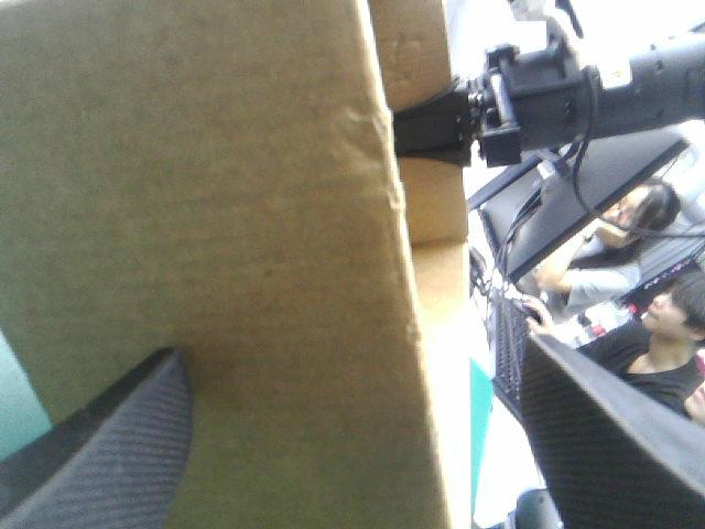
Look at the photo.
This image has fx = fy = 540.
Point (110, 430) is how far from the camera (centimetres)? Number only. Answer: 8.5
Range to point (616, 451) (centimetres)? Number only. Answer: 8.2
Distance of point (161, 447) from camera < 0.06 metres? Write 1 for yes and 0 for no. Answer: 0
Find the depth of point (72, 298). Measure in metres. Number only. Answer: 0.119
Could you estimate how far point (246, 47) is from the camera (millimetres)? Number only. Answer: 96
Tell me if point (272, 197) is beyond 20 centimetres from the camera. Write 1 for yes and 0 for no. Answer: 0
